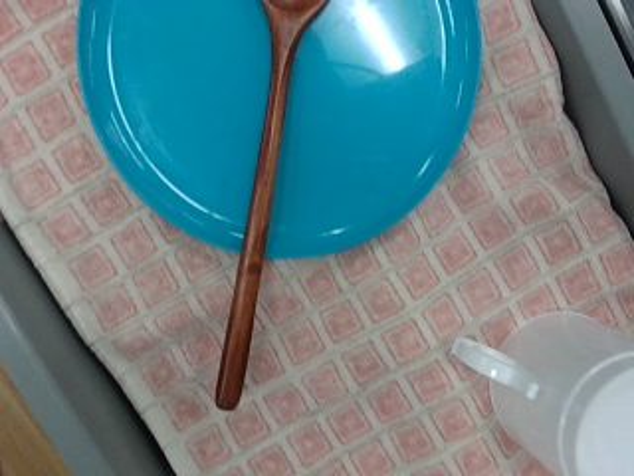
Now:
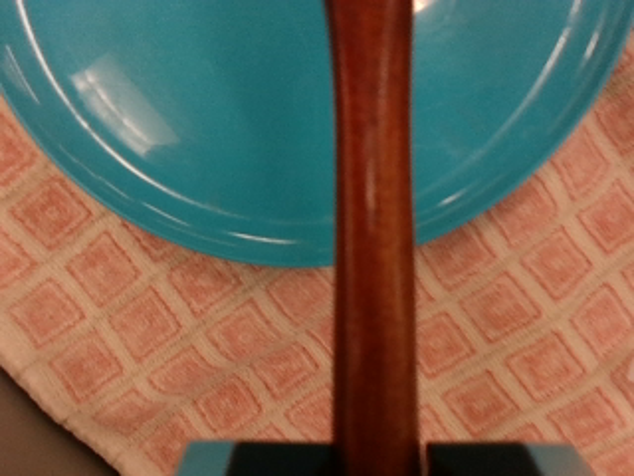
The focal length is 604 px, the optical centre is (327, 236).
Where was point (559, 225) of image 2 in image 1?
[421, 252]
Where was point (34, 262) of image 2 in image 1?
[90, 233]
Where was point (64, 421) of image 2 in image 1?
[92, 344]
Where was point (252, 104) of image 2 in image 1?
[244, 154]
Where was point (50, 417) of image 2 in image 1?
[83, 340]
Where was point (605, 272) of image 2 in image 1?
[447, 286]
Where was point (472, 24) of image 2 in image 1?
[379, 126]
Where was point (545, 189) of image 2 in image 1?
[412, 227]
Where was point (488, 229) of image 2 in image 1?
[378, 248]
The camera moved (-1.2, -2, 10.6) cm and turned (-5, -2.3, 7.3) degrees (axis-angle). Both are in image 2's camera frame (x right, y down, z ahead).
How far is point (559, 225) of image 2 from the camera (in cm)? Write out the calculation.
In image 1: (421, 252)
Lens distortion: small
Corrected for the turn = (421, 252) rotated by (5, 2.3, -7.3) degrees = (444, 186)
Disparity in x = 444 − 559 = -115 px
Pixels from centre = 444 − 327 = 117 px
Depth = (focal length × move right − pixels from centre × move ahead) ÷ disparity = (604 × (-1.2) − 117 × 10.6) ÷ (-115) = (-724.8 − 1240.2) ÷ (-115) = -1965 ÷ (-115) = 17.1 cm
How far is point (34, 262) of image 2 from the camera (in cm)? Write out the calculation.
In image 1: (90, 233)
Lens distortion: small
Corrected for the turn = (90, 233) rotated by (5, 2.3, -7.3) degrees = (115, 209)
Disparity in x = 115 − 34 = 81 px
Pixels from centre = 115 − 327 = -212 px
Depth = (focal length × move right − pixels from centre × move ahead) ÷ disparity = (604 × (-1.2) − (-212) × 10.6) ÷ 81 = (-724.8 − (-2247.2)) ÷ 81 = 1522.4 ÷ 81 = 18.8 cm
